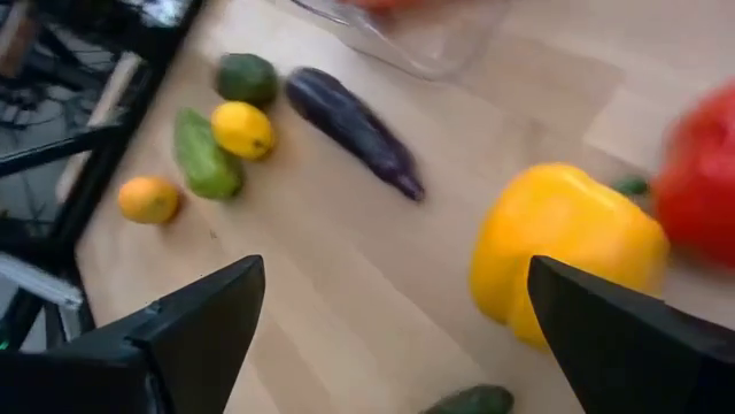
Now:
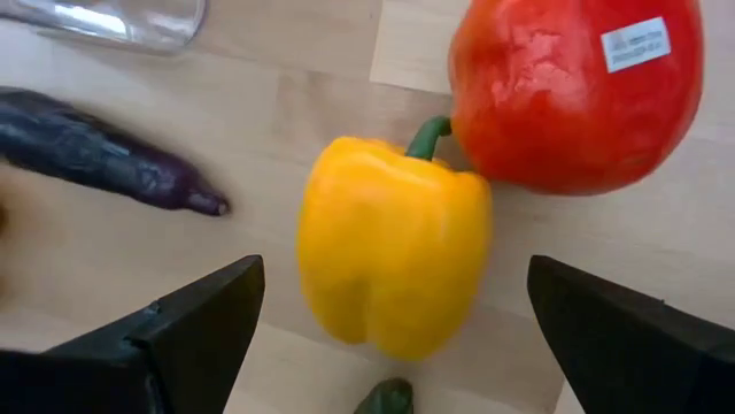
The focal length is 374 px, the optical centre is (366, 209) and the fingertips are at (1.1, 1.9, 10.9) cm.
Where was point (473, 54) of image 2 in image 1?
[695, 128]
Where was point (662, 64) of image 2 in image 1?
out of view
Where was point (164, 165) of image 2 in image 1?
[394, 148]
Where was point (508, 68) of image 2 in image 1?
[723, 146]
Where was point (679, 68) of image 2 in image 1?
out of view
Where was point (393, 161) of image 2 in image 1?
[590, 185]
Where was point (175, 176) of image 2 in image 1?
[397, 159]
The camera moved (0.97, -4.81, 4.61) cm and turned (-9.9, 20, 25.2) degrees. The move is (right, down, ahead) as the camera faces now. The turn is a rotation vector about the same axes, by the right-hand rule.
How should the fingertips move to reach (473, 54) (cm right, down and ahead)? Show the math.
In image 1: (695, 128)
Lens distortion: small
Without the rotation = (695, 128) rotated by (9.9, -20, -25.2) degrees = (464, -13)
Shift in y = -13 - 54 = -67 px
Pixels from centre = -13 - 209 = -222 px
Depth = (focal length * move down - pixels from centre * move ahead) / shift = (374 * (-4.81) - (-222) * 4.61) / (-67) = (-1798.94 - (-1023.42)) / (-67) = -775.52 / (-67) = 11.6 cm
Right of the camera = (x - centre x) * depth / focal length = (473 - 366) * 11.6 / 374 = 3.3 cm
Down from the camera = (y - centre y) * depth / focal length = (54 - 209) * 11.6 / 374 = -4.8 cm
Offset = (right, down, depth) - fingertips = (3.3, -4.8, 11.6) - (1.1, 1.9, 10.9) = (2.2, -6.7, 0.7) cm
Between the fingers? no
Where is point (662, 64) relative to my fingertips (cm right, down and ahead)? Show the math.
In image 1: out of view, so can't triangulate
Depth: about 9.7 cm
Right of the camera = (x - centre x) * depth / focal length = (662 - 366) * 9.7 / 374 = 7.7 cm
Down from the camera = (y - centre y) * depth / focal length = (64 - 209) * 9.7 / 374 = -3.8 cm
Offset = (right, down, depth) - fingertips = (7.7, -3.8, 9.7) - (1.1, 1.9, 10.9) = (6.6, -5.7, -1.2) cm
Between the fingers? no
